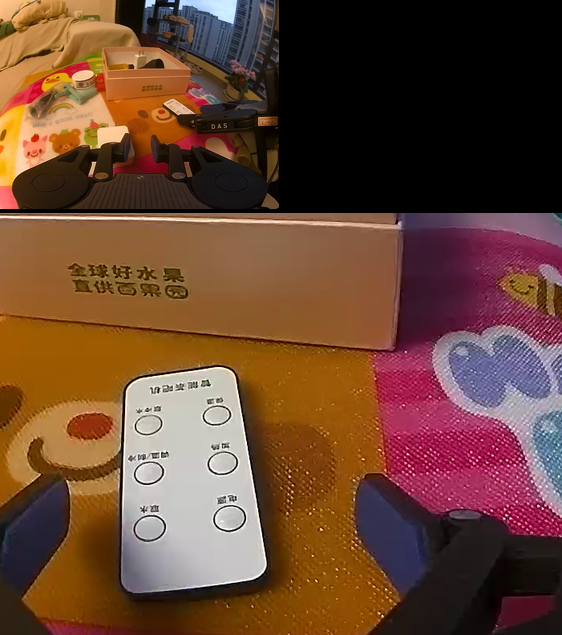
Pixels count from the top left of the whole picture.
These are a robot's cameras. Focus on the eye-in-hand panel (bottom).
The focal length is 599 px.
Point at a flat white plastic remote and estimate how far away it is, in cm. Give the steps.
Position in the image: (190, 484)
Endpoints: (120, 492), (255, 475)
Size in pixels = sqrt((255 - 120)^2 + (492 - 475)^2) = 136 px
Real size: about 4.0 cm
Distance from the camera = focal length * real size / size in pixels = 599 * 4.0 / 136 = 17.6 cm
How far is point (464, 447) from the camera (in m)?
0.174
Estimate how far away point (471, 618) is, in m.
0.066
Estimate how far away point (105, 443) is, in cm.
19.6
